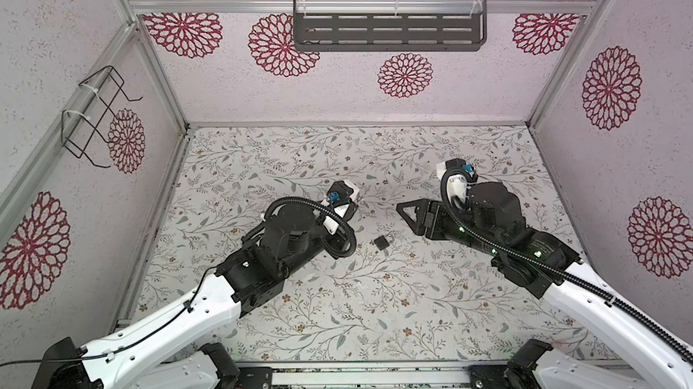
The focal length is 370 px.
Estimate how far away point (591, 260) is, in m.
0.981
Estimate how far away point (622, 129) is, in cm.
90.6
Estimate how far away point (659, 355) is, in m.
0.422
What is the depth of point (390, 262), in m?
0.931
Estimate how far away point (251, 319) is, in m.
0.843
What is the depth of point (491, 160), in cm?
115.0
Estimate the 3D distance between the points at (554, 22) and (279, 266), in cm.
97.0
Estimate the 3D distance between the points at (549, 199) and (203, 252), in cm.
96.2
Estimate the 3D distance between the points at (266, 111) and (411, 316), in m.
0.774
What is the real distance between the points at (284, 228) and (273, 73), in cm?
71.4
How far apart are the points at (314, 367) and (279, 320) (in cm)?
12.7
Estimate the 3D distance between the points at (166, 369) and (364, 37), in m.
0.810
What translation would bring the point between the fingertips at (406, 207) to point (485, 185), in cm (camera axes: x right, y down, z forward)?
9.1, -5.4, -16.9
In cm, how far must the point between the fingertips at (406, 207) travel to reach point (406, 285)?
26.2
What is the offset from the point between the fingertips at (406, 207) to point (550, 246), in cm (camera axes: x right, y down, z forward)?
16.6, 2.9, -21.0
